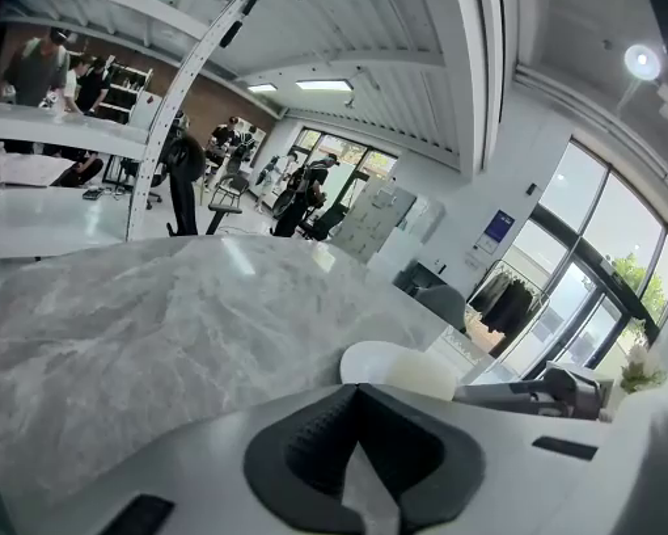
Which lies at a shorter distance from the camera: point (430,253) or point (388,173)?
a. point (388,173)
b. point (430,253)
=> b.
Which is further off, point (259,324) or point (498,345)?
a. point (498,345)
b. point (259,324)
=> a.
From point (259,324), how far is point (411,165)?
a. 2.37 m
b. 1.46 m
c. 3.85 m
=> c.
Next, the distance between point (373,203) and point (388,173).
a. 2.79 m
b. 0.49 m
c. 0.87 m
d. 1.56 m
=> c.
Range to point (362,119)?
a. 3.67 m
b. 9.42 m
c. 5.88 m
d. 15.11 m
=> a.
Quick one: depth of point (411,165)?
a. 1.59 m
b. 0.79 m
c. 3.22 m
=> c.
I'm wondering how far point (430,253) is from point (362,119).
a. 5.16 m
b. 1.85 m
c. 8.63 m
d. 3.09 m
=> d.
